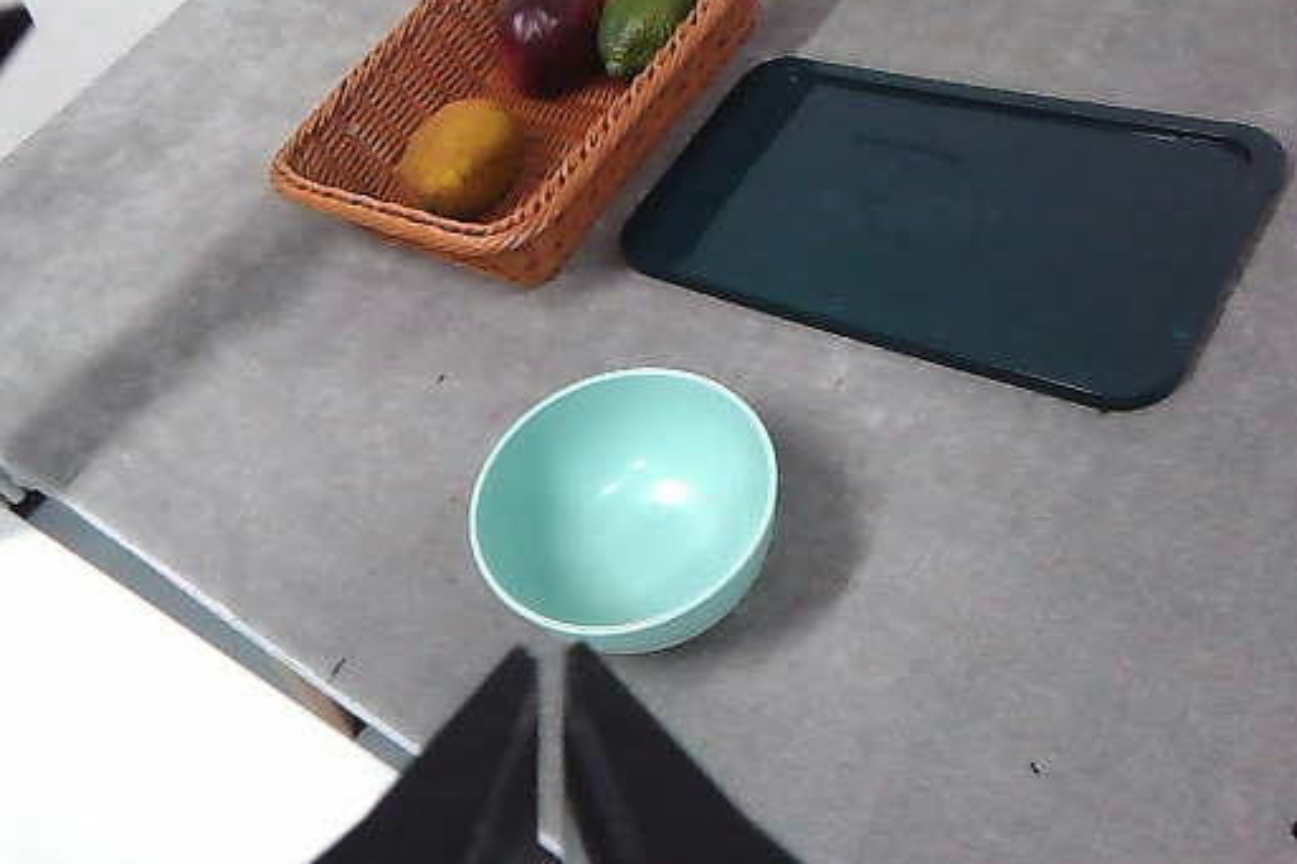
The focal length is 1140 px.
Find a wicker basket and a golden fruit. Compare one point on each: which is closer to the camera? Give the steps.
Wicker basket: pixel (376, 153), depth: about 67.0 cm
Golden fruit: pixel (462, 158), depth: about 59.4 cm
Comparison: 59.4 < 67.0
Closer: golden fruit
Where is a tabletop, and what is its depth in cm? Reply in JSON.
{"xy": [1032, 566], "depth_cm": 42.1}
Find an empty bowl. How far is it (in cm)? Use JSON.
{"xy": [626, 510], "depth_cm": 48.0}
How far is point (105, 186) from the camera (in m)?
0.791
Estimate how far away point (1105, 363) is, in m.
0.457
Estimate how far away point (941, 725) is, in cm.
39.7
